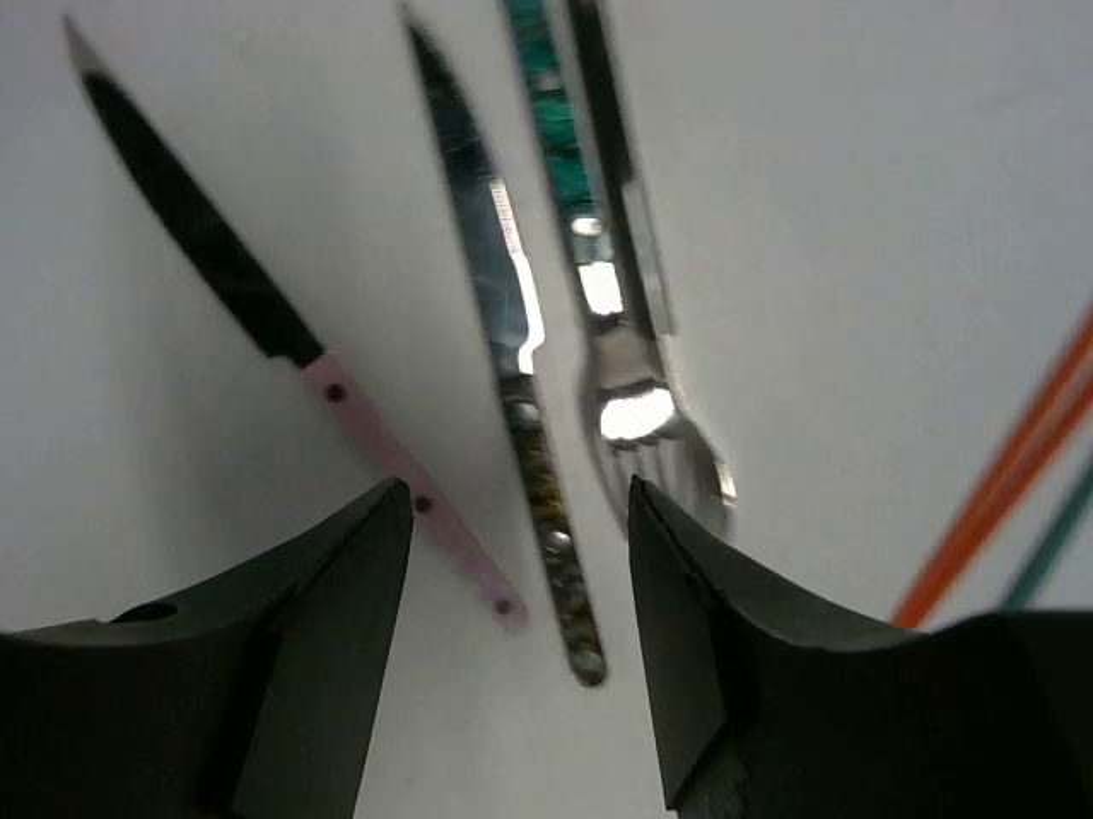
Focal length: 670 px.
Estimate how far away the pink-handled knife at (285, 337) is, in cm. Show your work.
Real size ≈ 22.6 cm
Edge pixels: (76, 74), (517, 629)
Apparent size = √((517 − 76)² + (629 − 74)²) = 709 px
Depth = focal length × real size / apparent size = 670 × 22.6 / 709 = 21.4 cm
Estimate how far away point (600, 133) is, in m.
0.217
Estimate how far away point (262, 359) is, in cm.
21.7
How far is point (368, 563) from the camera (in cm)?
11.3
